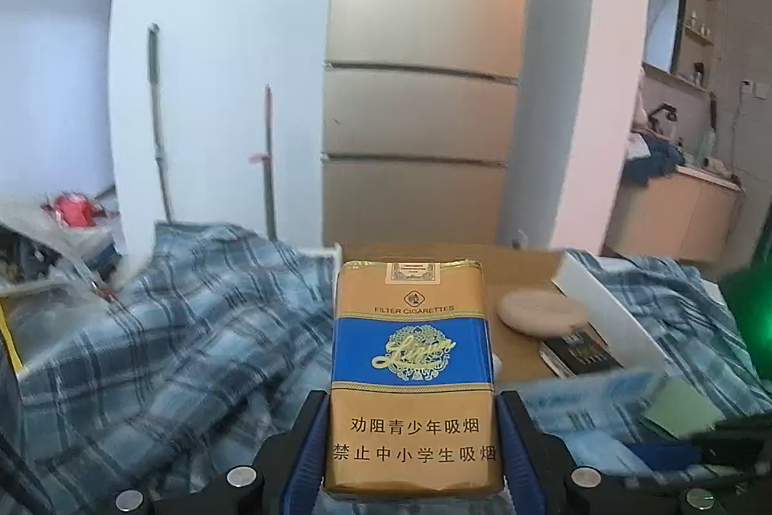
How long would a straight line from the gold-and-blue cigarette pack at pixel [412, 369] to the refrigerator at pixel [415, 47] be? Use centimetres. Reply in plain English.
Taking depth into account, the gold-and-blue cigarette pack at pixel [412, 369] and the refrigerator at pixel [415, 47] are 99.9 cm apart.

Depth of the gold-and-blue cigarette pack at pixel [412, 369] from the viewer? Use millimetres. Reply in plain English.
The distance from the camera to the gold-and-blue cigarette pack at pixel [412, 369] is 121 mm.

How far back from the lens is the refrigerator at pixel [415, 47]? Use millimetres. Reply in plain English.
The z-distance from the camera to the refrigerator at pixel [415, 47] is 875 mm.

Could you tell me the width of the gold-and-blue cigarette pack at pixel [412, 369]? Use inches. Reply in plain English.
A gripper closing on the gold-and-blue cigarette pack at pixel [412, 369] needs an opening of about 1.9 in.

